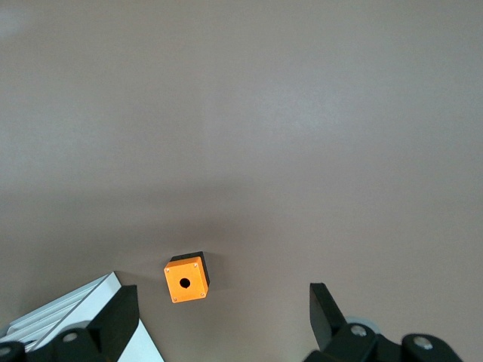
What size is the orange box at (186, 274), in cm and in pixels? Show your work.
Actual size ≈ 9.7 cm
Endpoints: (182, 254), (191, 300)
Size in the image = √((191 - 182)² + (300 - 254)²) = 47 px
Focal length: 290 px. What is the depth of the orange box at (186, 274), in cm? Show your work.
Depth = focal length · actual size / size in the image = 290 · 9.7 / 47 = 59.9 cm
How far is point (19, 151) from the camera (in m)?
0.635
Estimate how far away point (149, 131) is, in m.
0.616
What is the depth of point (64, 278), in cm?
67.6
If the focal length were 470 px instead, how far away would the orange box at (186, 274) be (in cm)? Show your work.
Depth = focal length · actual size / size in the image = 470 · 9.7 / 47 = 97.0 cm
